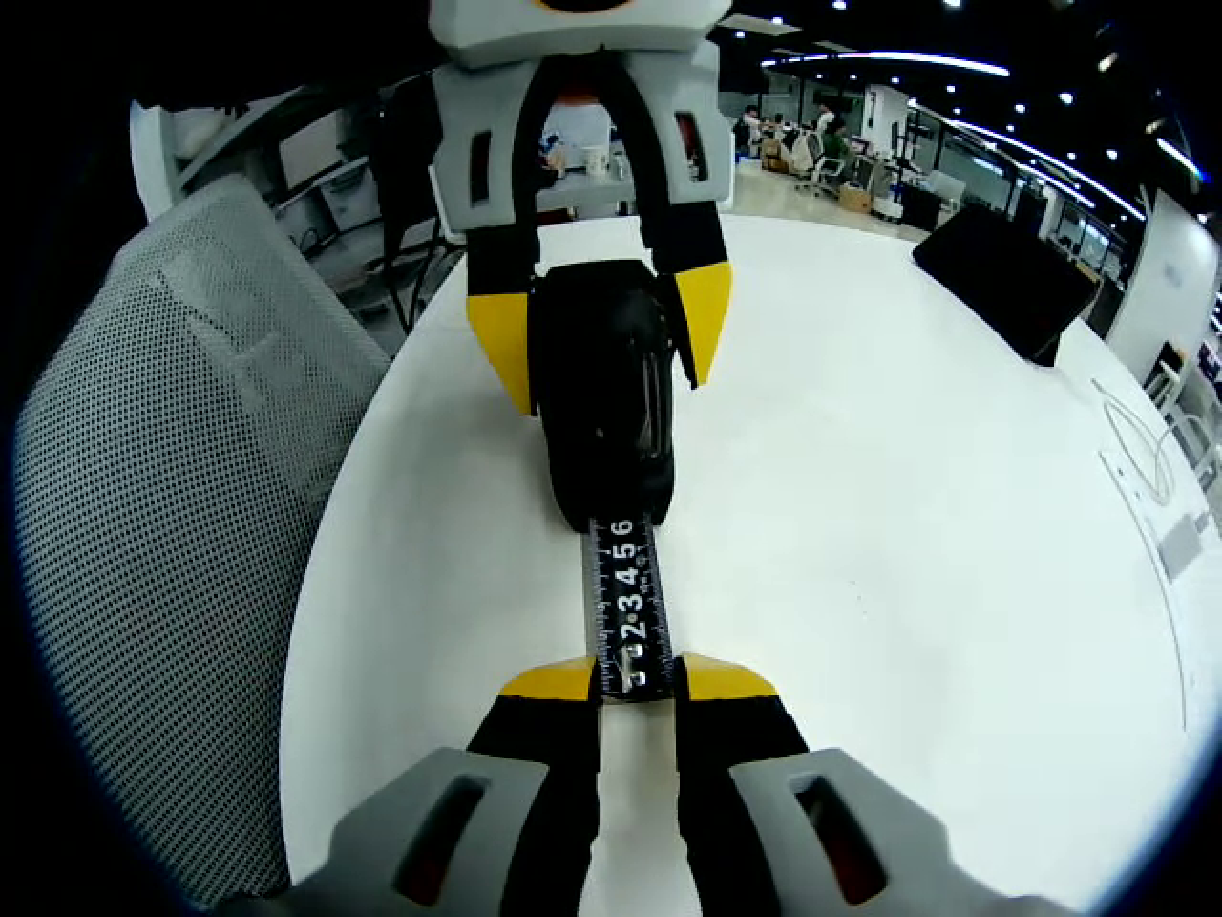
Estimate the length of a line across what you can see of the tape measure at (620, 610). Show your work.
Actual size ~ 2.3 cm
Edges: (595, 612), (664, 607)
Apparent size = sqrt((664 - 595)**2 + (612 - 607)**2) = 69 px
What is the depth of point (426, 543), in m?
0.16
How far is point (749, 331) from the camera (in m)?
0.25
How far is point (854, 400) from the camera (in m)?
0.20
